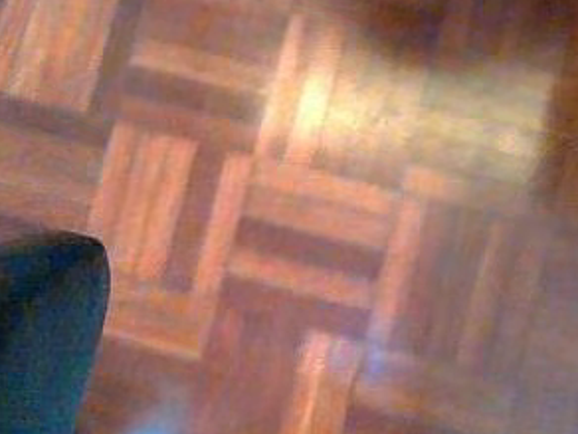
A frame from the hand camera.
Question: In this picture, how far from the camera is the spot at <426, 32>?
(1) 676 millimetres
(2) 474 millimetres
Answer: (1) 676 millimetres

Question: If I drew a straight line from the spot at <84, 183> to the spot at <406, 26>, how long would it be?
(1) 199 millimetres
(2) 129 millimetres
(3) 310 millimetres
(4) 480 millimetres
Answer: (3) 310 millimetres

Question: Let me know whether the spot at <406, 26> is farther from the camera than 300 millimetres.
(1) No
(2) Yes
Answer: (2) Yes

Question: Along the viewing direction, how far away is the spot at <517, 4>?
(1) 958 millimetres
(2) 662 millimetres
Answer: (2) 662 millimetres

Question: Can you tell how far the spot at <323, 409> is from the camera?
(1) 371 millimetres
(2) 207 millimetres
(3) 116 millimetres
(4) 665 millimetres
Answer: (4) 665 millimetres

